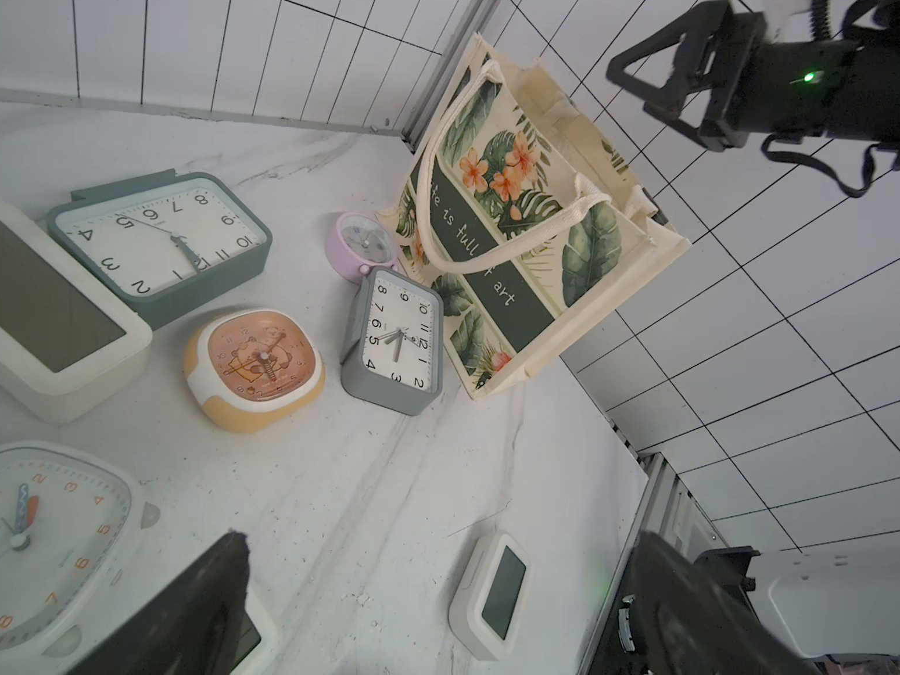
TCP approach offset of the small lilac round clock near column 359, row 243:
39 cm
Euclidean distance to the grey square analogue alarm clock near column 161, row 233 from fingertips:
35 cm
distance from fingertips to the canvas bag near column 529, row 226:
34 cm
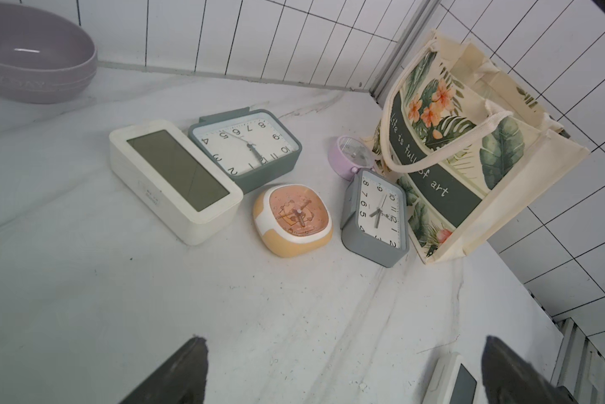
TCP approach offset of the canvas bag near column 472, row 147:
32 cm
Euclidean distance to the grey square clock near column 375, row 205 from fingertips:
37 cm
